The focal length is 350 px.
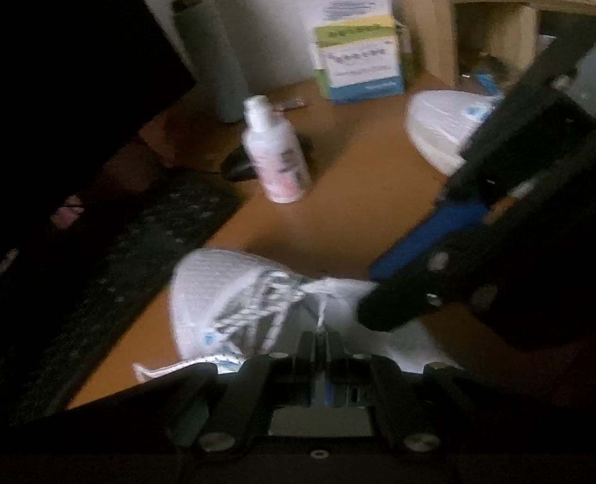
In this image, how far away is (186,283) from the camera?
0.772 ft

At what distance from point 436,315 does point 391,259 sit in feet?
0.400

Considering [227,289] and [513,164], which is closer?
[513,164]

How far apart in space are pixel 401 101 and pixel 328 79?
10.1 cm

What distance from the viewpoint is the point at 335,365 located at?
111mm

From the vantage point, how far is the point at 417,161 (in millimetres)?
334

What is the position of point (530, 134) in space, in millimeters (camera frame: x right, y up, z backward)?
(74, 36, -91)

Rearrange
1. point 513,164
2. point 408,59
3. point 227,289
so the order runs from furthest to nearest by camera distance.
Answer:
1. point 408,59
2. point 227,289
3. point 513,164

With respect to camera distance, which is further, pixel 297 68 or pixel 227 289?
pixel 297 68

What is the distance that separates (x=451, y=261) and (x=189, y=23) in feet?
1.485

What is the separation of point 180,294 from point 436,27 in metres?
0.453

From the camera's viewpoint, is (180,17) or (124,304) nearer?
(124,304)

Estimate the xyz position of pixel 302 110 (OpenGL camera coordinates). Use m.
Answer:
(0.004, 0.187, -0.469)

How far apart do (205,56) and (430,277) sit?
449 millimetres

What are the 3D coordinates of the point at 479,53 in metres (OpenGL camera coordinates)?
(0.300, 0.326, -0.467)

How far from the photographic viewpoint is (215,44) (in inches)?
16.24

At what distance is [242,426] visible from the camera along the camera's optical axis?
6.4cm

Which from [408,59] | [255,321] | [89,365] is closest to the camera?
[255,321]

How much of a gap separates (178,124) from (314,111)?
233 mm

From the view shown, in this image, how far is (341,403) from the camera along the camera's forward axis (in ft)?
0.347

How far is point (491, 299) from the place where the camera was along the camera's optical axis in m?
0.081

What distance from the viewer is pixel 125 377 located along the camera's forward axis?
0.853 ft

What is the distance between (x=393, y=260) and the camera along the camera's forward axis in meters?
0.129
